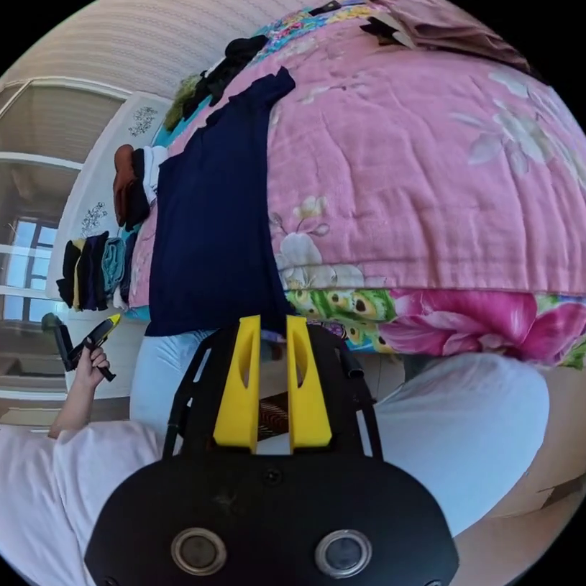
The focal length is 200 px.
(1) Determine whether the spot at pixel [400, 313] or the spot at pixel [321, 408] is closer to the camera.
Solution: The spot at pixel [321, 408]
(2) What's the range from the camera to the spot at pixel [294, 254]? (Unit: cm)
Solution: 19.5 cm
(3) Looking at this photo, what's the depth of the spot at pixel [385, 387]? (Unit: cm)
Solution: 55.0 cm
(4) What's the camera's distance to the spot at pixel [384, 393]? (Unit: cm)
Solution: 54.8 cm
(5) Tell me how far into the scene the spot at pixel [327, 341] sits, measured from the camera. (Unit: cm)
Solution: 9.7 cm
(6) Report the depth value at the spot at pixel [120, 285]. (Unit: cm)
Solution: 57.7 cm
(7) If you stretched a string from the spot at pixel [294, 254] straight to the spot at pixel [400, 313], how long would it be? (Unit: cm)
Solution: 11.0 cm
